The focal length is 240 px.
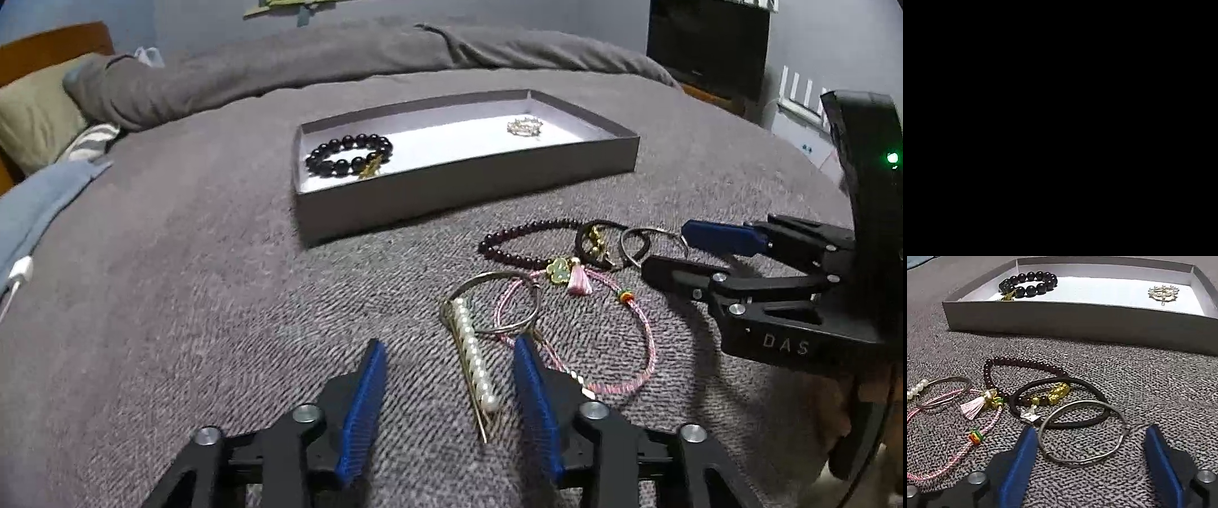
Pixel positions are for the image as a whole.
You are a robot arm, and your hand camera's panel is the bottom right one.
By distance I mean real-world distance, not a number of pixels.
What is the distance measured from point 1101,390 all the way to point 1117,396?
1.2cm

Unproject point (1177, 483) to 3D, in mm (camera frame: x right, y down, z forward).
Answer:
(39, 36, 72)

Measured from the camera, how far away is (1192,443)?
116mm

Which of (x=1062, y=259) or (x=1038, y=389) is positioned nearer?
(x=1038, y=389)

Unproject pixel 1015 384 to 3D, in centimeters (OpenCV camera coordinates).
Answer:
(-3.4, 0.2, 17.5)

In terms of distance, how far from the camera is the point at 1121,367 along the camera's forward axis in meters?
0.179

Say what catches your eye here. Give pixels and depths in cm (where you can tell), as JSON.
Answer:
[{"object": "grey tray", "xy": [1083, 320], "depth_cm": 20.3}, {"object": "dark red bead bracelet", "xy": [1020, 372]}, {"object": "black bead bracelet", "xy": [1029, 284]}, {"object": "pink cord bracelet", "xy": [941, 444]}, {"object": "small gold-white brooch", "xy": [1163, 294], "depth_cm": 28.3}, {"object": "thin silver bangle", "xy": [1083, 432]}]

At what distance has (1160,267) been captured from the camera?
315 millimetres

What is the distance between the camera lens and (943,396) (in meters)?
0.166

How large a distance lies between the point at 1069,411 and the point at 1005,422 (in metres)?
0.040

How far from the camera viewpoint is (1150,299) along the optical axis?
27.9 cm

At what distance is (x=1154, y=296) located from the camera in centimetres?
28.1

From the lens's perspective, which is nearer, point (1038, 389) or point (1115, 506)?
point (1115, 506)

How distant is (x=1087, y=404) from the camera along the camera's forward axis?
0.499 feet

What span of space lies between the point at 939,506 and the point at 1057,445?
72 mm

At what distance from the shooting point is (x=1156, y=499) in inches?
3.76

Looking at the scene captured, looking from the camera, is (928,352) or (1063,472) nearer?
(1063,472)

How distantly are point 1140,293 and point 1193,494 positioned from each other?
0.932ft
